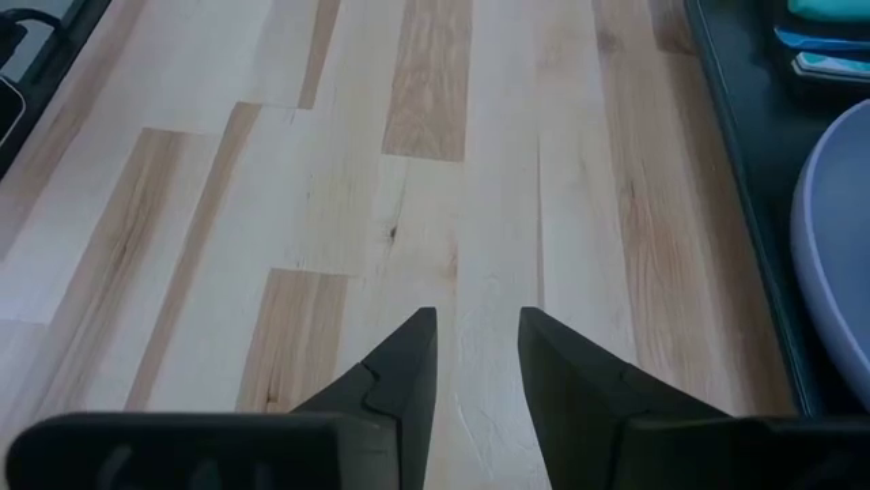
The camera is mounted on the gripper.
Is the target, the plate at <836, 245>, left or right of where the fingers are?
right
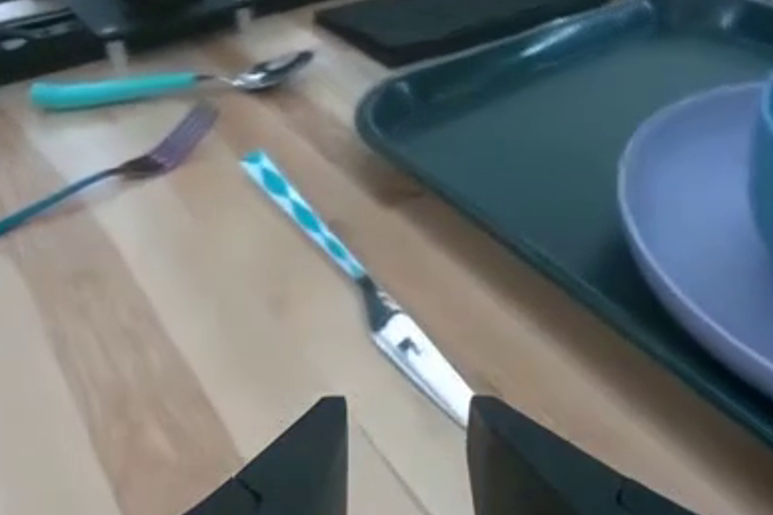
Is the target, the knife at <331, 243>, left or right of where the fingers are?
left
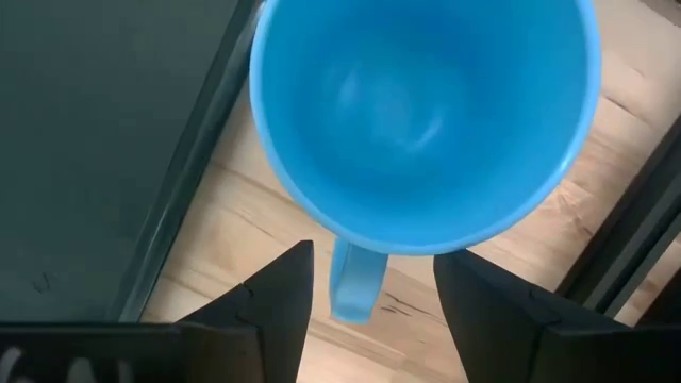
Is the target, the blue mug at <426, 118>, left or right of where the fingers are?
right
